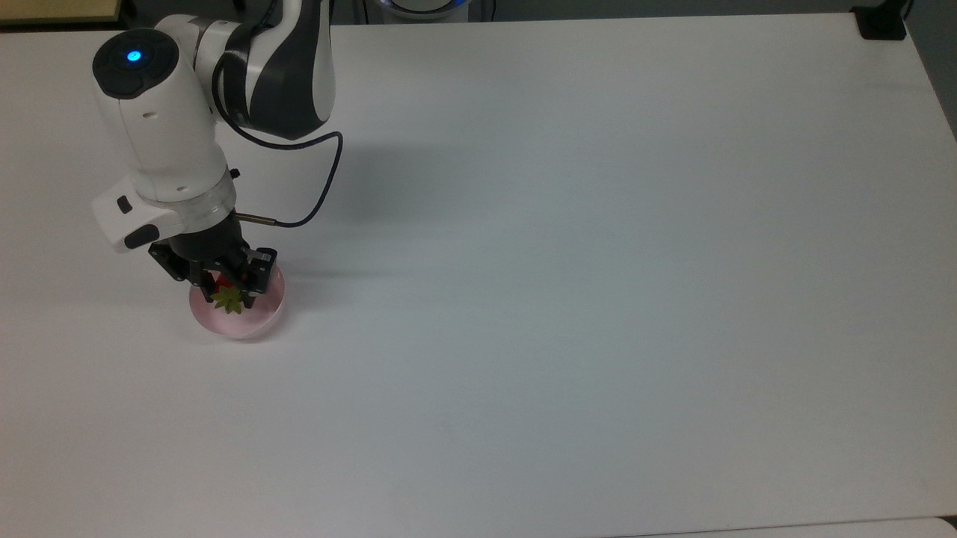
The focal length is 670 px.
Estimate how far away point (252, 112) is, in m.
0.618
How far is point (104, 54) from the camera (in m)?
0.533
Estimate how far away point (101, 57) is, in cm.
53.2
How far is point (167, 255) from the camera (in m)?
0.747
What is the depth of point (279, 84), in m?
0.598
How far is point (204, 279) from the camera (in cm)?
79.1
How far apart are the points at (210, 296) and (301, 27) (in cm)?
36.6
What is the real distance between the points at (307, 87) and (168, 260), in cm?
28.9
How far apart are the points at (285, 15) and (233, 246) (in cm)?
24.7
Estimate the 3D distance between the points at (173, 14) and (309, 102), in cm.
15.3
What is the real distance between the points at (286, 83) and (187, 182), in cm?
12.8
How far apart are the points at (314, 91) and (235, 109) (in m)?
0.076
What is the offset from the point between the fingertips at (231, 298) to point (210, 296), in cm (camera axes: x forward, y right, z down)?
-1.2, -2.1, -0.3
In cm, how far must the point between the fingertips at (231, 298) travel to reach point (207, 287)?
3.5
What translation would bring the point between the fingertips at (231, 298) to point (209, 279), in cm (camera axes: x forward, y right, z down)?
-2.3, -1.8, -2.4
